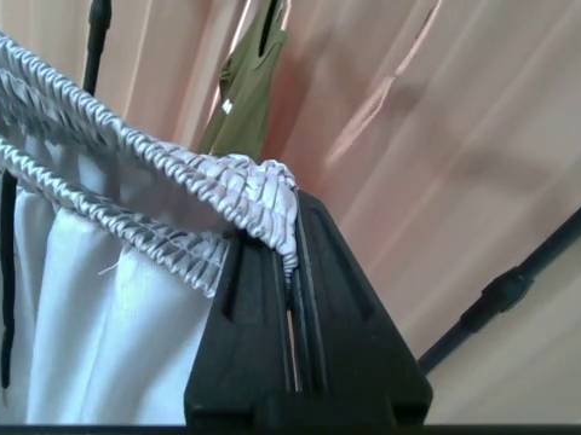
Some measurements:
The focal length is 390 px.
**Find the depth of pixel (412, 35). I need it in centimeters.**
59.8 cm

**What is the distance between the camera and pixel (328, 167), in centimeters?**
74.5 cm

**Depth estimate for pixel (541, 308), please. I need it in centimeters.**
74.3 cm

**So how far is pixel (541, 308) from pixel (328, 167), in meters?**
0.459 m

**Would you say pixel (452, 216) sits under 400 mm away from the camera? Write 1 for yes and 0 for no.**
0

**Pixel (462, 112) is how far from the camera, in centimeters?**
62.4 cm

